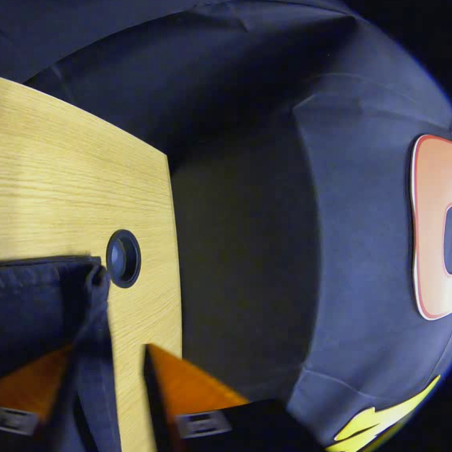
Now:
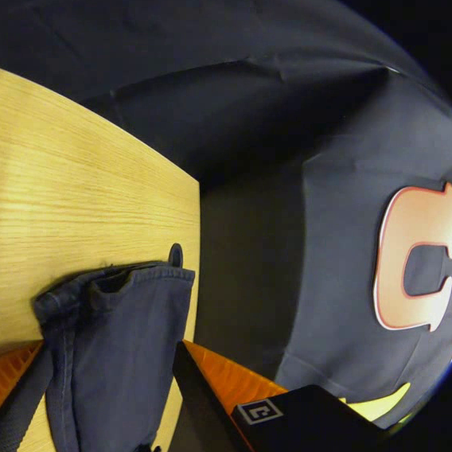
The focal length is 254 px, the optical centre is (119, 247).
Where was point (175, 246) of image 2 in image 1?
[122, 235]
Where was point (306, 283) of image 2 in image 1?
[327, 271]
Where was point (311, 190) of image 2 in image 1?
[313, 142]
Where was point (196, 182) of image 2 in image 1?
[162, 155]
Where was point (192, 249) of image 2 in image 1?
[167, 238]
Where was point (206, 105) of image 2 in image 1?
[163, 64]
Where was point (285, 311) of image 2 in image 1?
[301, 312]
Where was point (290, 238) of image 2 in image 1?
[296, 209]
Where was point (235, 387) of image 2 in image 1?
on the gripper
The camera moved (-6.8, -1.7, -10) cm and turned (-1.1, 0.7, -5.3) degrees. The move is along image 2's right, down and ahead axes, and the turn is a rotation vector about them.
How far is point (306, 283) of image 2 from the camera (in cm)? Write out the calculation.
In image 1: (327, 271)
Lens distortion: too large to triangulate
Estimated depth ≈ 31.2 cm
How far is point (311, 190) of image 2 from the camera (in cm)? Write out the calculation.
In image 1: (313, 142)
Lens distortion: too large to triangulate
Estimated depth ≈ 29.6 cm
